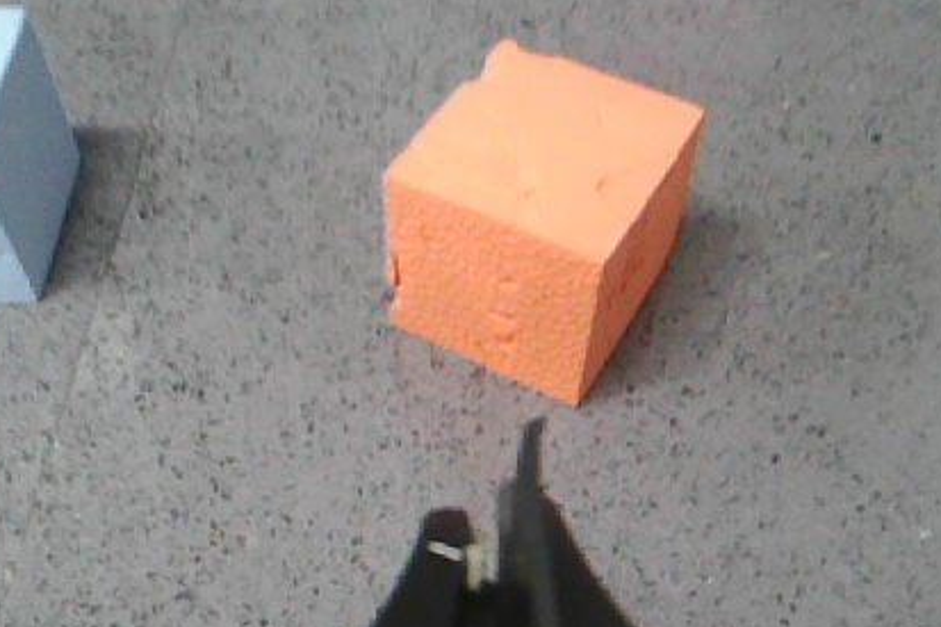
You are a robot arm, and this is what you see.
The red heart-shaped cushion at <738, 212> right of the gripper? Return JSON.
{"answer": null}
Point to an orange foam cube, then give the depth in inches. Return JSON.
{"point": [538, 240], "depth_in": 10.1}
